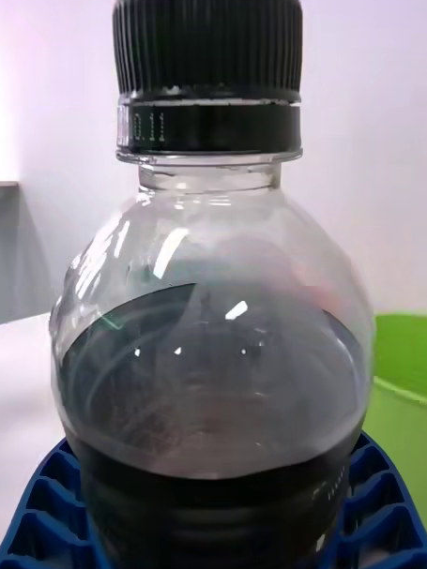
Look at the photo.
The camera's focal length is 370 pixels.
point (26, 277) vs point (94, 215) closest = Point (94, 215).
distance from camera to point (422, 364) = 357 mm.
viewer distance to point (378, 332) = 356 mm.
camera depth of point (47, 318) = 935 mm.
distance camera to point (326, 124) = 505 mm.
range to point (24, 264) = 1519 mm.
